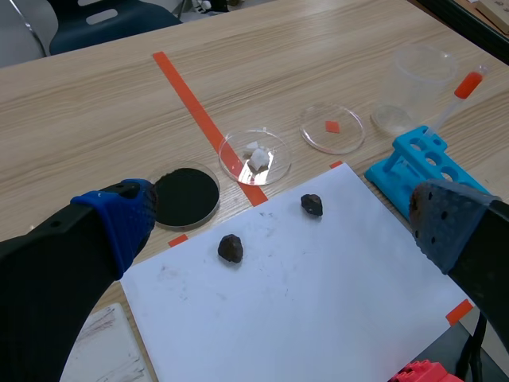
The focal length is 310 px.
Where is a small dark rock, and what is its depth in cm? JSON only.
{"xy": [231, 250], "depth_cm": 31.5}
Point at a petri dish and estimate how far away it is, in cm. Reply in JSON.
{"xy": [331, 127], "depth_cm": 44.1}
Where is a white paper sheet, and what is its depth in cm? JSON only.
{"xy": [335, 298], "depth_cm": 31.2}
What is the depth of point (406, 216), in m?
0.357
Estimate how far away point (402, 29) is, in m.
0.598
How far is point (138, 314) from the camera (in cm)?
29.0
